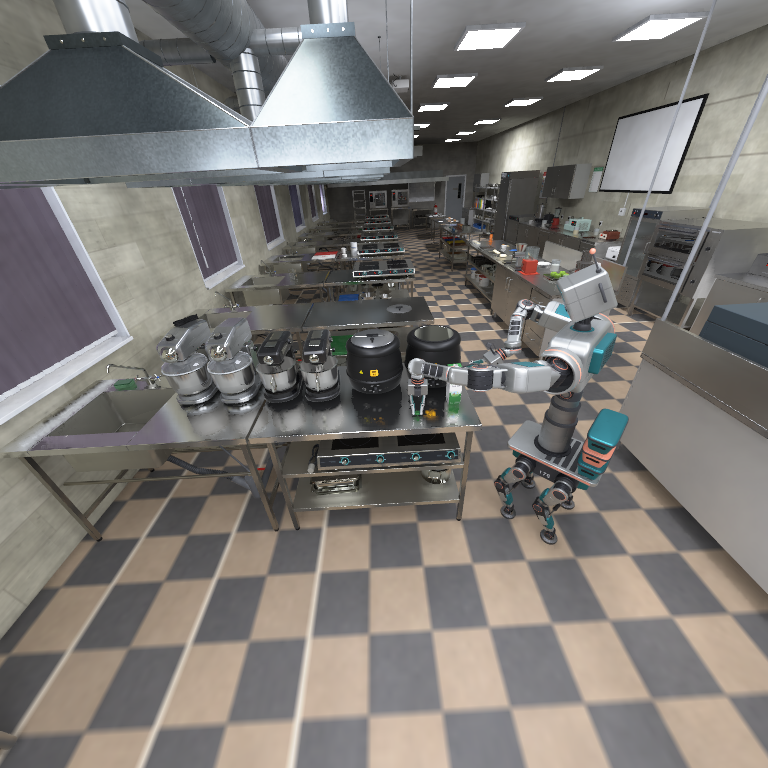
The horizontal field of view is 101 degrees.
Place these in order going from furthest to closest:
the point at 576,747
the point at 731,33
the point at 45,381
1. the point at 731,33
2. the point at 45,381
3. the point at 576,747

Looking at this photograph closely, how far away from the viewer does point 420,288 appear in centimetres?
664.2

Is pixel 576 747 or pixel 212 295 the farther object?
pixel 212 295

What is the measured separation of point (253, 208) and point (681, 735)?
696.9 centimetres

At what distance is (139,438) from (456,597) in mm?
1872

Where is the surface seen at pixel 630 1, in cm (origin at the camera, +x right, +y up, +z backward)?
(226.5, 351.5, -290.6)

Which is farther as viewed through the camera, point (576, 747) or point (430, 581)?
point (430, 581)

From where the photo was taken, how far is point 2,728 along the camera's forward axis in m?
1.364

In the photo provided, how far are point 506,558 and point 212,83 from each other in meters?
6.355

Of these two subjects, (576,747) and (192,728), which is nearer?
(576,747)

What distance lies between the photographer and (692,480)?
73.65 inches

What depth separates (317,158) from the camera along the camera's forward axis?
1.002 metres

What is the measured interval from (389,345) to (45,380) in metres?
2.206

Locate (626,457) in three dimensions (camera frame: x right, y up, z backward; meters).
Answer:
(1.898, -0.575, -2.475)

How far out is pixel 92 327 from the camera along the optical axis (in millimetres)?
2332

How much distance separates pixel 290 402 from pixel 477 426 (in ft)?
3.456

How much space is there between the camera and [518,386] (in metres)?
1.225

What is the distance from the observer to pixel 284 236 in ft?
23.564

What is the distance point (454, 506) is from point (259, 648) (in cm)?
134.4

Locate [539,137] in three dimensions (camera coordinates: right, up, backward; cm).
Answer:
(416.4, 660.1, -846.8)

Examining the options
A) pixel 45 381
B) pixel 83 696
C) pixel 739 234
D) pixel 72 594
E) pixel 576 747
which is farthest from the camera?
pixel 739 234

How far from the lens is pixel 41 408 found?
1.902 metres

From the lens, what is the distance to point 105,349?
2.378 metres
